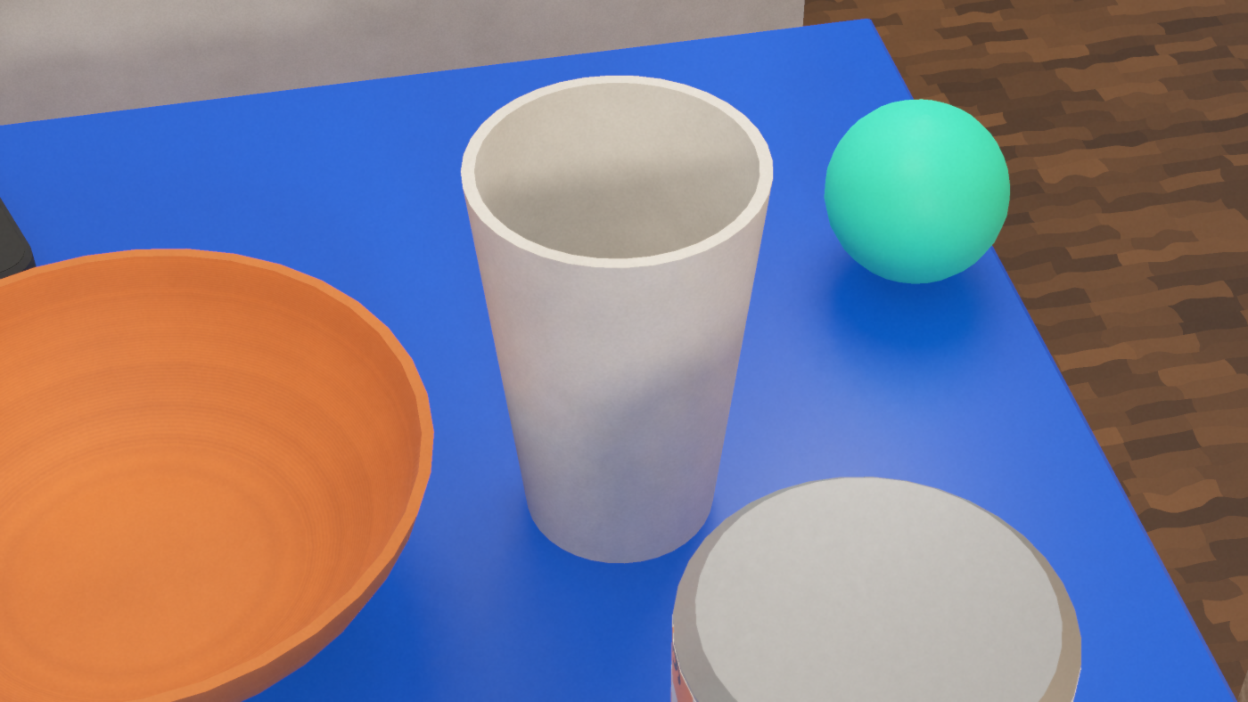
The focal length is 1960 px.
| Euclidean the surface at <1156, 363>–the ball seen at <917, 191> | 44.8 inches |
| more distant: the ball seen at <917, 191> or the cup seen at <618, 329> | the ball |
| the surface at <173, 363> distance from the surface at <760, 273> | 6.9 inches |
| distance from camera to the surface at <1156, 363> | 64.0 inches |
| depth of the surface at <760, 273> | 23.2 inches |
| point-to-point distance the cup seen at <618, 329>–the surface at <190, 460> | 5.9 inches |
